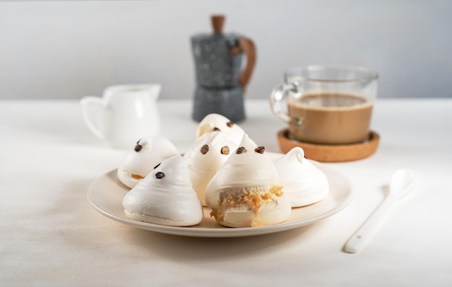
How far is the glass coffee mug from where the picture was taken? A rough figure will do.

Approximately 843mm.

what is distance of the white ceramic plate to the camera
A rough figure will do.

633mm.

Tell me the distance from the viewpoint to the wooden coaster. A rough figure will do.

The wooden coaster sits about 830mm away.

How far is the white ceramic spoon from me, looking through this camera? A rough figure will do.

I'd say 717mm.

Is the surface at 313,121 more distant from the camera than 1000mm? Return a boolean.

False

